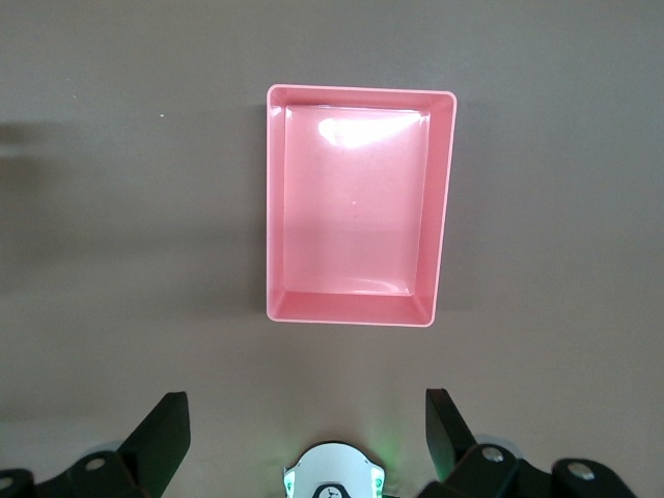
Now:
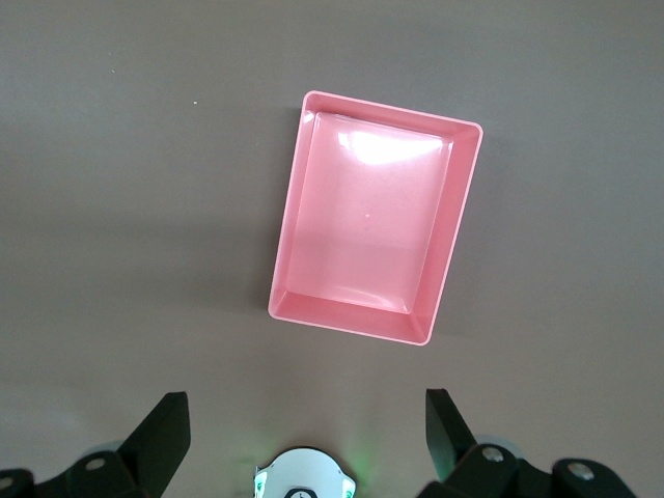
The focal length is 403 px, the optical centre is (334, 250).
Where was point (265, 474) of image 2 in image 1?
[293, 474]
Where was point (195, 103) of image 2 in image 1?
[162, 115]
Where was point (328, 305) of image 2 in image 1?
[328, 299]
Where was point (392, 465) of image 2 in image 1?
[418, 447]
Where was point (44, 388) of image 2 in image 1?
[64, 420]
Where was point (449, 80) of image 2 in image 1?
[416, 50]
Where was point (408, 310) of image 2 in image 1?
[410, 292]
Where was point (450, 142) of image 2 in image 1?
[427, 115]
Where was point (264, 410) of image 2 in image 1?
[281, 411]
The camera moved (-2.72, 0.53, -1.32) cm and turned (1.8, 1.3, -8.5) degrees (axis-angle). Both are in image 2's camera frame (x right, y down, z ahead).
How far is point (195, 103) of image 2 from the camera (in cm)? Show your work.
Match in image 1: (162, 115)
Lens distortion: small
Without the rotation = (162, 115) rotated by (-1.8, -1.3, 8.5) degrees = (174, 103)
Shift in x = 174 - 195 = -21 px
Pixels from centre = 174 - 334 = -160 px
Depth = (focal length × move right - pixels from centre × move ahead) / shift = (403 × (-2.72) - (-160) × (-1.32)) / (-21) = (-1096.16 - 211.2) / (-21) = -1307.36 / (-21) = 62.3 cm
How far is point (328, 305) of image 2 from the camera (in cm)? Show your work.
Match in image 1: (328, 299)
Lens distortion: small
Without the rotation = (328, 299) rotated by (-1.8, -1.3, 8.5) degrees = (311, 310)
Shift in x = 311 - 328 = -17 px
Pixels from centre = 311 - 334 = -23 px
Depth = (focal length × move right - pixels from centre × move ahead) / shift = (403 × (-2.72) - (-23) × (-1.32)) / (-17) = (-1096.16 - 30.36) / (-17) = -1126.52 / (-17) = 66.3 cm
